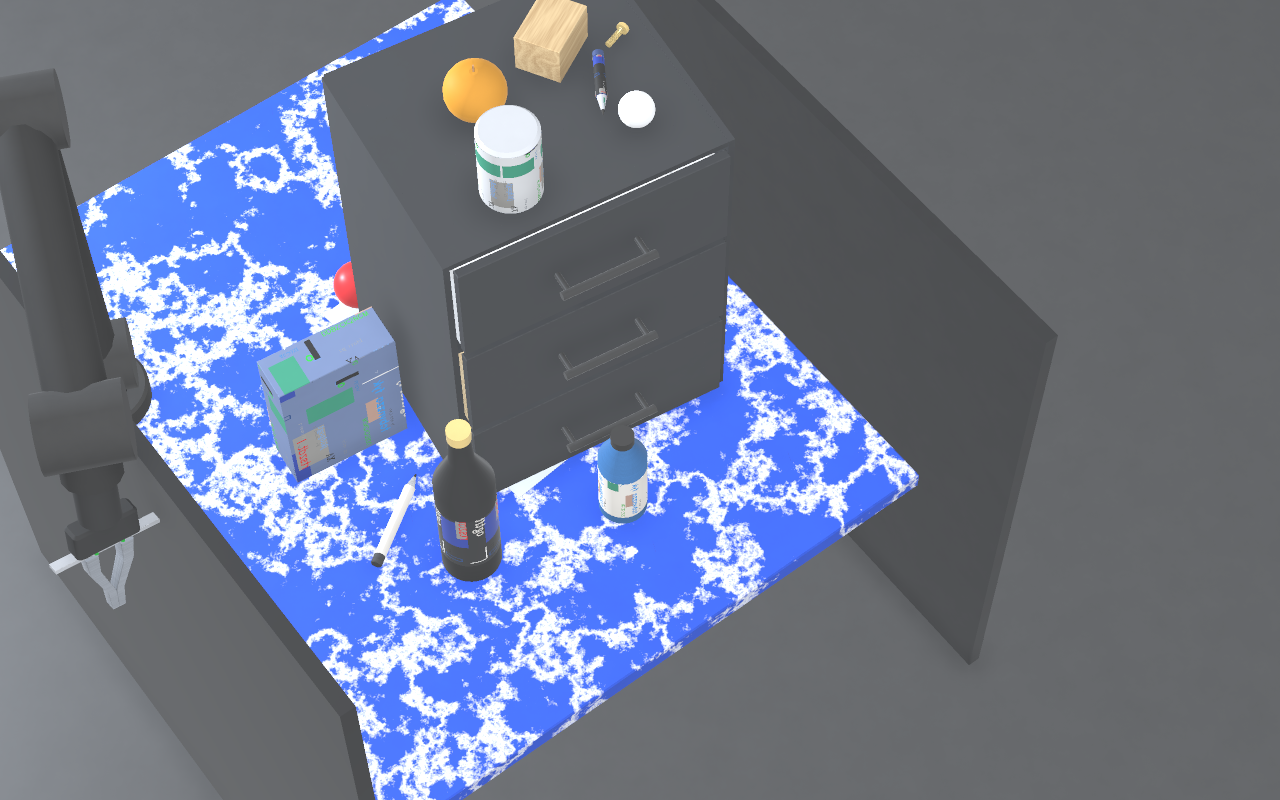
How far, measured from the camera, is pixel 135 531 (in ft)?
9.69

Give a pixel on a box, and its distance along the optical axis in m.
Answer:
(333,394), 3.226 m

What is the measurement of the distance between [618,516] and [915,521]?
0.76 m

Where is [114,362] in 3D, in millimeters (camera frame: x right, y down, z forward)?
(-662, -47, 3284)

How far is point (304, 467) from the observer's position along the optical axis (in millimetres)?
3319

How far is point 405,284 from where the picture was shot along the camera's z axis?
3.10m

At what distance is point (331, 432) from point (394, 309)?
0.612 feet

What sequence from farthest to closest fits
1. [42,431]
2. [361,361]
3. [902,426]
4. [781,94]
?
[902,426]
[781,94]
[361,361]
[42,431]

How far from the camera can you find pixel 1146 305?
4.40 m

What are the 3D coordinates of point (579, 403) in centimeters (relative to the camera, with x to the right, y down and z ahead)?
(-7.5, 0.4, 325.1)

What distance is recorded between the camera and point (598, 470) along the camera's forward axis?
324.1cm

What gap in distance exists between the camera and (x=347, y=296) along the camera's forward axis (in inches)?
135.54

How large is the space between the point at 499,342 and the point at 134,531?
0.47m

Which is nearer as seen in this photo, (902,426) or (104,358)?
(104,358)

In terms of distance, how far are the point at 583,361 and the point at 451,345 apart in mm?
218

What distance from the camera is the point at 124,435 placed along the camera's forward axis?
2797mm

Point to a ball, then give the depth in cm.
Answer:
(636, 109), 296.2 cm

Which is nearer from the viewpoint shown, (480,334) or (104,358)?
(480,334)

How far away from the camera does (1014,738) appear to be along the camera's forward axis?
3975 mm
